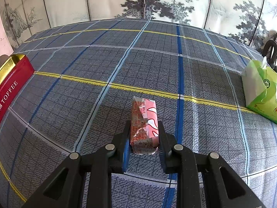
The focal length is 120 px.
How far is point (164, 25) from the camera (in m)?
0.349
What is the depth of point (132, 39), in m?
0.269
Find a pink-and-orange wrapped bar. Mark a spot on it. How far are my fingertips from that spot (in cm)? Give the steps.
Where the fingertips would meet: pixel (144, 126), depth ≈ 12.9 cm
Pink-and-orange wrapped bar: pixel (144, 122), depth ≈ 10.1 cm
Ahead = object depth − fingertip depth = 10.1 − 12.9 = -2.8 cm
Right of the fingertips ≈ 0.0 cm
Down from the fingertips ≈ -1.1 cm
Straight-line distance = √(ahead² + right² + down²) = √((-2.8)² + 0.0² + (-1.1)²) = 3.0 cm
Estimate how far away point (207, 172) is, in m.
0.057
